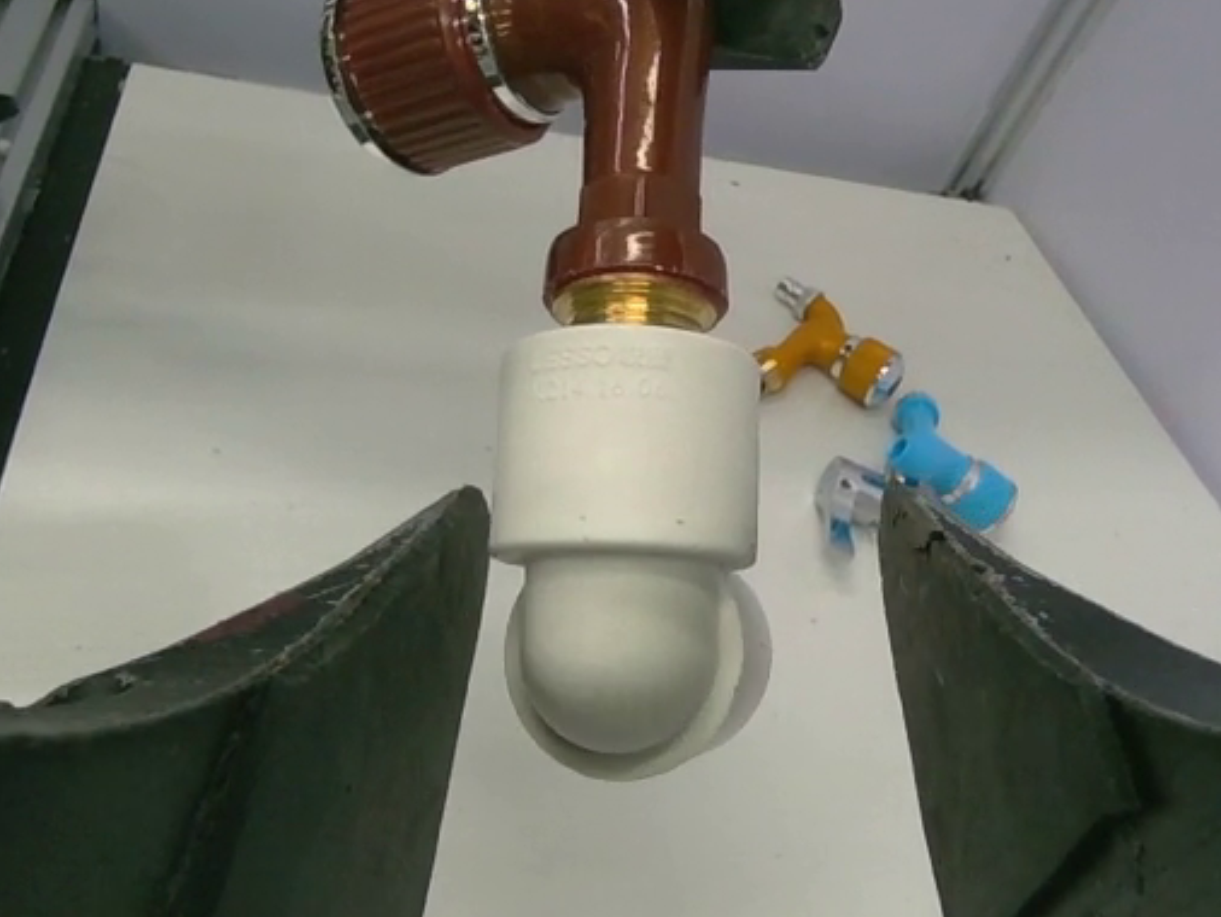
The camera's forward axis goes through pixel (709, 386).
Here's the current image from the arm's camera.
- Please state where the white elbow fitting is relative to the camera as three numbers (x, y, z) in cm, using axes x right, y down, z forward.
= [-1.0, 0.9, 11.7]
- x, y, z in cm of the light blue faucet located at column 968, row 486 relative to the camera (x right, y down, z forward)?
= [14.4, 5.5, 52.3]
